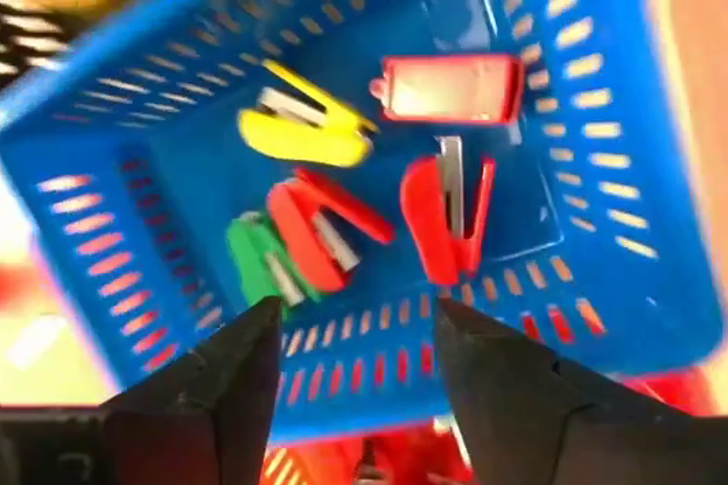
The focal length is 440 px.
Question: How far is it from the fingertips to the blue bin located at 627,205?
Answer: 2.6 inches in a straight line.

